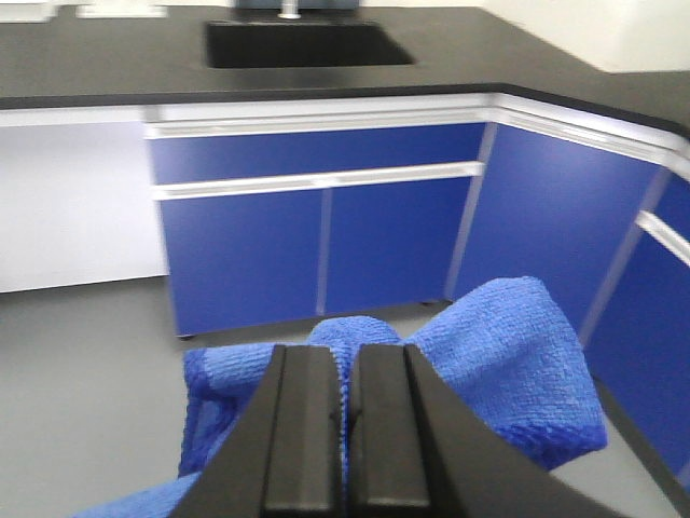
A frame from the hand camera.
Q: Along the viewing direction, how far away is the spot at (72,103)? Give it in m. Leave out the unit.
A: 0.990
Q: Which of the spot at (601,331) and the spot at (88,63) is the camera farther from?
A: spot at (601,331)
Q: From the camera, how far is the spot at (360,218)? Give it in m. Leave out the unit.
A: 1.323
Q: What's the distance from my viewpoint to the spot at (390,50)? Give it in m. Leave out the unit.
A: 1.387
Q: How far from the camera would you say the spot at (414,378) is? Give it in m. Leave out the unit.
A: 0.098
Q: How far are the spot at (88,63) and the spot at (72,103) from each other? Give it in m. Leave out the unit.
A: 0.180
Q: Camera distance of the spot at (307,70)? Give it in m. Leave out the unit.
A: 1.159
